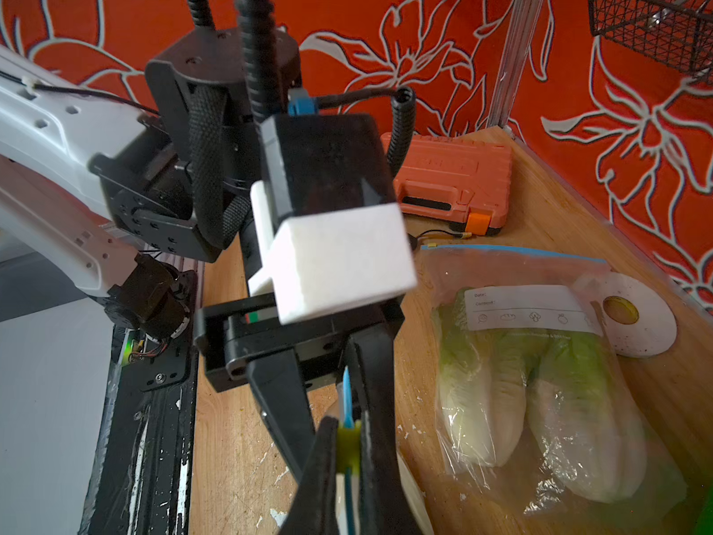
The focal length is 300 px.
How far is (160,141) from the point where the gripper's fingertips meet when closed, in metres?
0.201

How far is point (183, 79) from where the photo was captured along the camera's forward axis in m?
0.123

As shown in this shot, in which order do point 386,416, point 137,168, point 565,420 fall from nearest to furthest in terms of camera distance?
point 386,416 < point 137,168 < point 565,420

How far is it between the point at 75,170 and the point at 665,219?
705mm

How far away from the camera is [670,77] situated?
412mm

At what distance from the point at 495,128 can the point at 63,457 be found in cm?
97.1

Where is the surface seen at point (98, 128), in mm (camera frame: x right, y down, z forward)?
(-165, -83, 184)

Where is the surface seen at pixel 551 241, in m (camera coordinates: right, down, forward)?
(0.333, -0.041, 0.521)

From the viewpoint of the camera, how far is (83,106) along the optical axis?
0.613 feet

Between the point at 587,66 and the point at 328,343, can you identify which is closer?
the point at 328,343

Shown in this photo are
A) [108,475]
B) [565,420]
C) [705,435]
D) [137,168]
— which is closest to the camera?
[137,168]

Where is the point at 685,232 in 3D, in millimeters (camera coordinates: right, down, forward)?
(477, -47, 445)

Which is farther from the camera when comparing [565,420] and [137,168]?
[565,420]

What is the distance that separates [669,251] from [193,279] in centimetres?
78.7

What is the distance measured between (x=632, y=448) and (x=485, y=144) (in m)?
0.490

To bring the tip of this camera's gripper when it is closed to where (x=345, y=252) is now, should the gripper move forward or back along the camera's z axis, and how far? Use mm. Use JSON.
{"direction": "back", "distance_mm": 24}

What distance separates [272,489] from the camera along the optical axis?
1.189ft

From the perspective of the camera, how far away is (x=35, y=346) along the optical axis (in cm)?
51.0

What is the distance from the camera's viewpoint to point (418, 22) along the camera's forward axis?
564 millimetres

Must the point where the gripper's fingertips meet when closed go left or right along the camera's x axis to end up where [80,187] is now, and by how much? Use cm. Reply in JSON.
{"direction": "left", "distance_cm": 17.6}

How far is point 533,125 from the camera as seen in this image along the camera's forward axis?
66.4cm

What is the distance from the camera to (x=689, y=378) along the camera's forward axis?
38.5 centimetres

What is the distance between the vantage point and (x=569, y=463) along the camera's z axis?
11.44 inches

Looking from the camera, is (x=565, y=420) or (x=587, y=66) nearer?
(x=565, y=420)

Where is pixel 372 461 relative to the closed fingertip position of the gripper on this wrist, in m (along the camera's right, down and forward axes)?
(0.005, -0.005, -0.023)

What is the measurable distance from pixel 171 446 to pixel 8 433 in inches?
10.48

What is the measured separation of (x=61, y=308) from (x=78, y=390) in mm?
187
